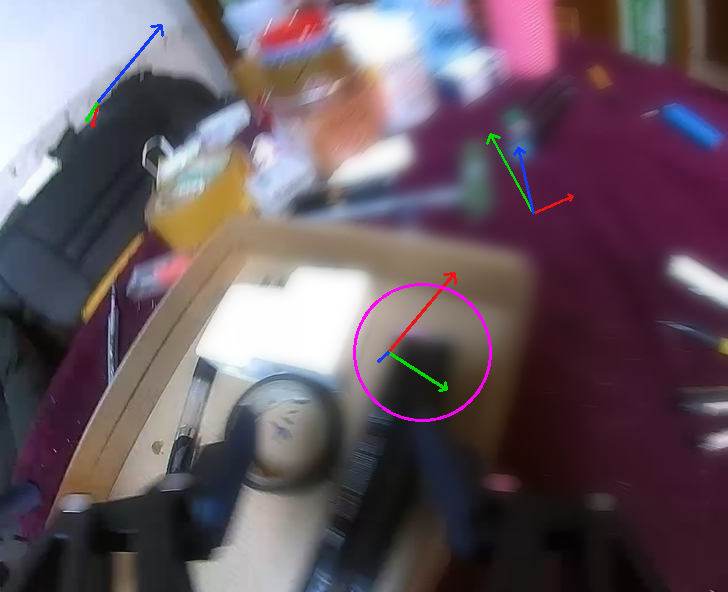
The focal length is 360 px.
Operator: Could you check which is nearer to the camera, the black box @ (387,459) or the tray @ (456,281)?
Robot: the black box
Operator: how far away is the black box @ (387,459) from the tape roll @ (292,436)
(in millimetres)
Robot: 55 millimeters
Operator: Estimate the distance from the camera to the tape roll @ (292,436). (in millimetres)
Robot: 164 millimeters
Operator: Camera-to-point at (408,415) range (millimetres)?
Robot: 141 millimeters
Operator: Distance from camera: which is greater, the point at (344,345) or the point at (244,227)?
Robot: the point at (244,227)
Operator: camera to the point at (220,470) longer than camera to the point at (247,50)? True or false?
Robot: false
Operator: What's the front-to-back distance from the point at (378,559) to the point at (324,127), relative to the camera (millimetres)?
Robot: 142 millimeters
